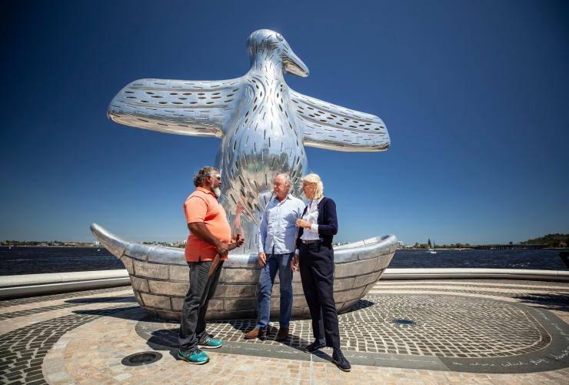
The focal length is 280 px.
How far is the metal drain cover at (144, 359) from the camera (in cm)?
263.7
